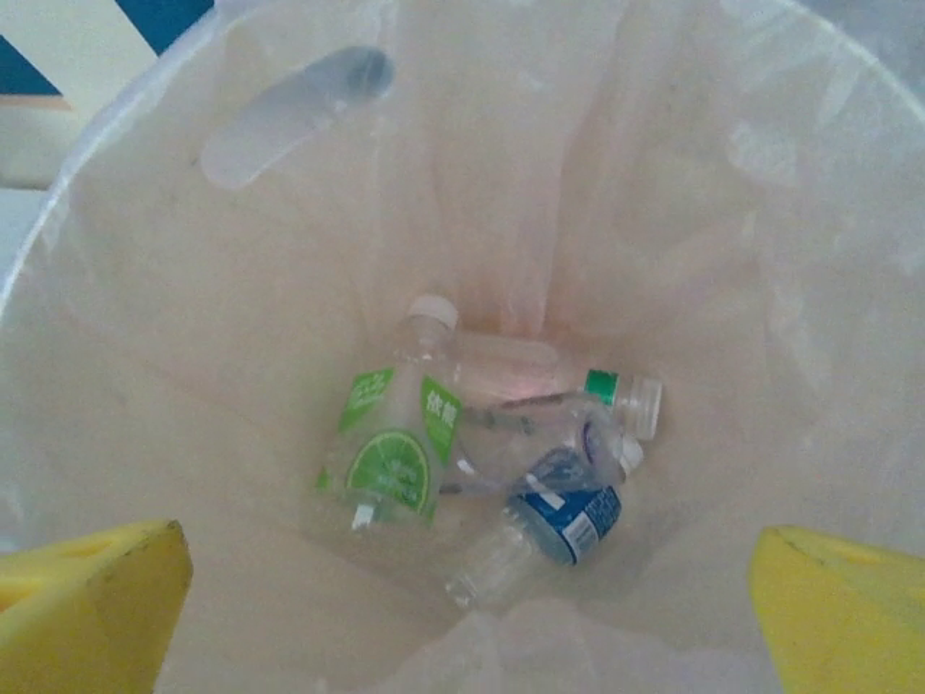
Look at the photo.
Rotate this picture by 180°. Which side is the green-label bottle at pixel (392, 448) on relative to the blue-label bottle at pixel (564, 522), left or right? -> right
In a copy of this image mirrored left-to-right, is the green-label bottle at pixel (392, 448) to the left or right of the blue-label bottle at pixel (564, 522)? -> right
